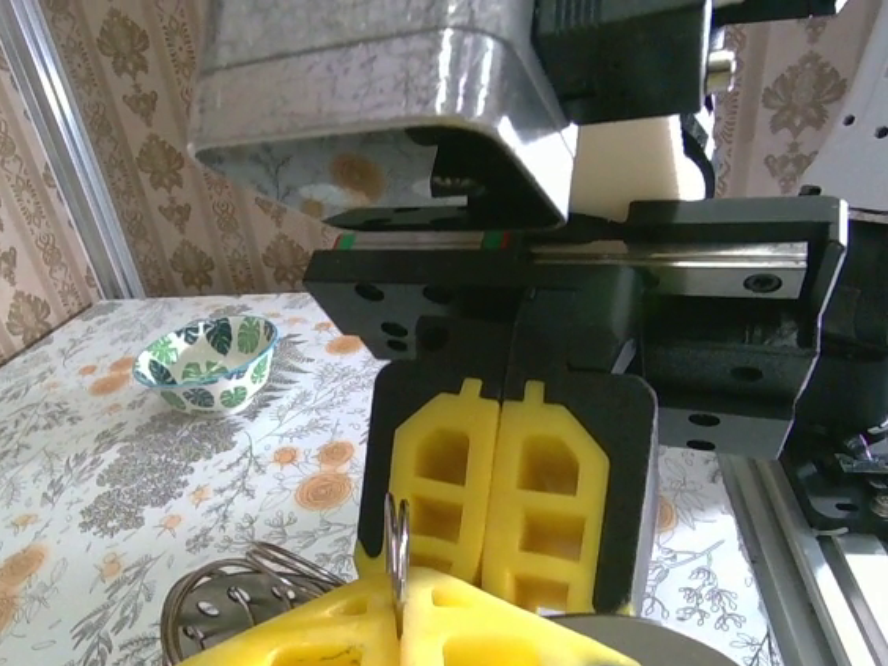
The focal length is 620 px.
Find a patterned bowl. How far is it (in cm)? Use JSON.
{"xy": [189, 366], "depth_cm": 55.8}
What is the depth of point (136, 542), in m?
0.402
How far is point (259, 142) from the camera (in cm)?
7.1
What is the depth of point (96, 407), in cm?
56.9
